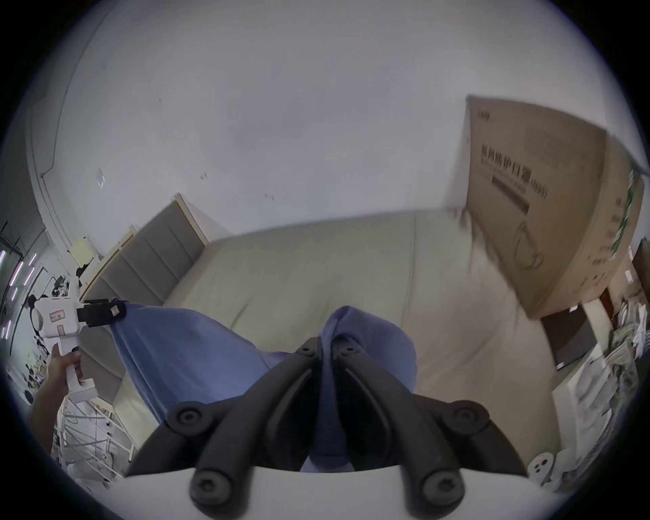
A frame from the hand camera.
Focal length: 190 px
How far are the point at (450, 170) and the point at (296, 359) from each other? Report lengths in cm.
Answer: 88.6 cm
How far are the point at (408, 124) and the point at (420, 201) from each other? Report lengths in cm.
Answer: 34.0 cm
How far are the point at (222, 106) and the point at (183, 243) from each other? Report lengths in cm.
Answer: 76.8 cm
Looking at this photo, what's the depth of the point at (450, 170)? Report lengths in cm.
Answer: 64.0 cm
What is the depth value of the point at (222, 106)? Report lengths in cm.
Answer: 58.0 cm
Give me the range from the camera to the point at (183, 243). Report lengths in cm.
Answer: 92.9 cm
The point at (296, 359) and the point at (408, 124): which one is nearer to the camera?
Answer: The point at (296, 359)
